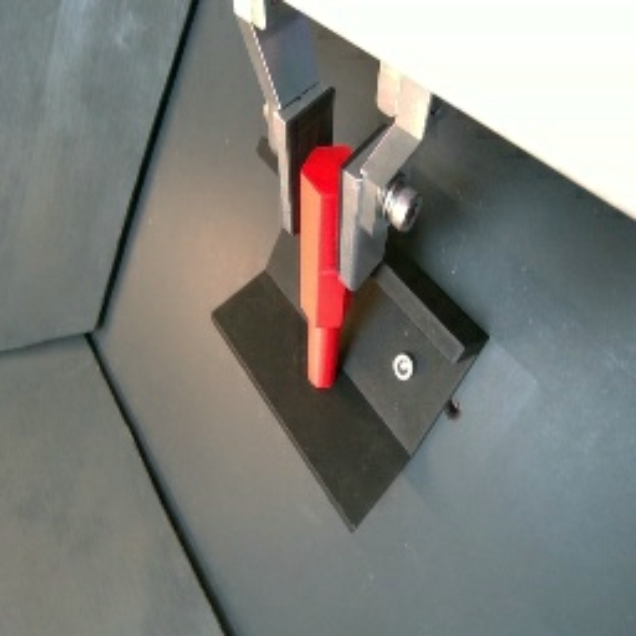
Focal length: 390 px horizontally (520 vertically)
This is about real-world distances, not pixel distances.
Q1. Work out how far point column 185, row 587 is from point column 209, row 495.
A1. 5.3 centimeters

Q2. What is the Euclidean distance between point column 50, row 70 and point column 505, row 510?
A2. 36.9 centimeters

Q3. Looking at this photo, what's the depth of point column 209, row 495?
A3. 28.7 centimeters

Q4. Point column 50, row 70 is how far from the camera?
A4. 28.9 centimeters

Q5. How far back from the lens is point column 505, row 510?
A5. 17.5 centimeters

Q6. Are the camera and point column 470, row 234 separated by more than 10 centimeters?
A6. yes

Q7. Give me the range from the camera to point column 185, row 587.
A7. 28.4 centimeters

